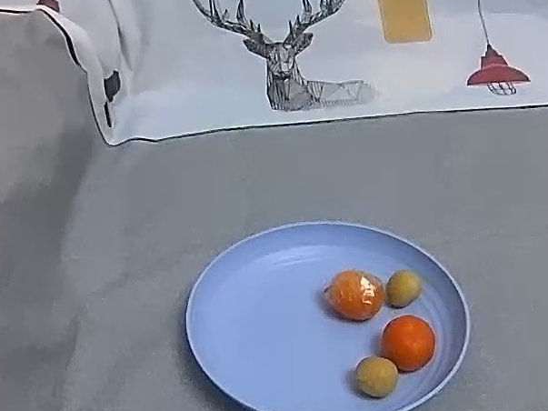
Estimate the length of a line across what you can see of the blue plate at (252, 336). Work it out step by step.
Physical span ≈ 20.1 cm
Opposite edges: (184, 327), (470, 327)
Apparent span = 470 - 184 = 286 px
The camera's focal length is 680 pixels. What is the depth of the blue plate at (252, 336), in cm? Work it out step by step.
Depth = focal length * physical span / apparent span = 680 * 20.1 / 286 = 47.8 cm
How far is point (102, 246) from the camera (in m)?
0.574
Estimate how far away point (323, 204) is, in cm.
60.9
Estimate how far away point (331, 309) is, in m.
0.500
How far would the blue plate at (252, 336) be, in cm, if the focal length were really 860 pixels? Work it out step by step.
Depth = focal length * physical span / apparent span = 860 * 20.1 / 286 = 60.4 cm
